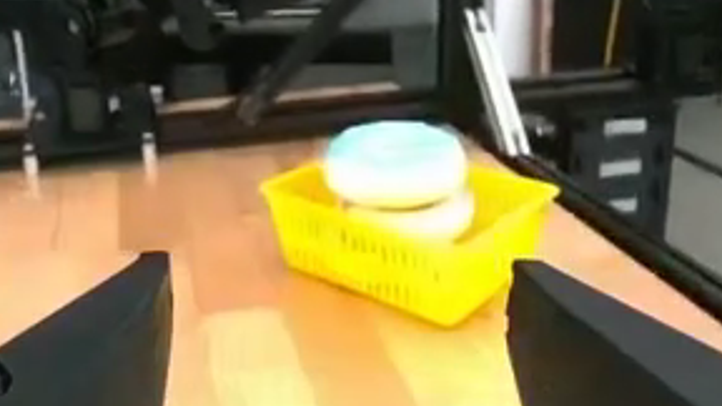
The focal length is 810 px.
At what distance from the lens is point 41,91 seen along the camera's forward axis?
29.42 inches

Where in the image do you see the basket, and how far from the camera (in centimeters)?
(407,229), 46.7 centimeters

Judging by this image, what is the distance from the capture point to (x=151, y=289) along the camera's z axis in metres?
0.09

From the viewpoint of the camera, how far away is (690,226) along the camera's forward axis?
8.300ft

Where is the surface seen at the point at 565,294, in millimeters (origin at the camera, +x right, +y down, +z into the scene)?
(23, 10, 96)

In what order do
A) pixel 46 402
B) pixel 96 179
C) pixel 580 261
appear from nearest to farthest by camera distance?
1. pixel 46 402
2. pixel 580 261
3. pixel 96 179

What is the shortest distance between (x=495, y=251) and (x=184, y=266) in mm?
204

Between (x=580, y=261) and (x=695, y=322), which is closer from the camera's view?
(x=695, y=322)

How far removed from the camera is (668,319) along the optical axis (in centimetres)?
48.3

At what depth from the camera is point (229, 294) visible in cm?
50.2

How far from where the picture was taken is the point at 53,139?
71.5 centimetres

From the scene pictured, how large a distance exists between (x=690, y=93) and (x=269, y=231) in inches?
20.78

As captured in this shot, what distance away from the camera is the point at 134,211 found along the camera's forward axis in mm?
625

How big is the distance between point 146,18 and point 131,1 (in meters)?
0.02

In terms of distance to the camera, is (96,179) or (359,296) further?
(96,179)

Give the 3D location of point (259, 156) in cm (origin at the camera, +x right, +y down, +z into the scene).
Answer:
(-9.5, -4.3, 74.3)

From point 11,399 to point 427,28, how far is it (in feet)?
2.98

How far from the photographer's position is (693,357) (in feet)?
0.27
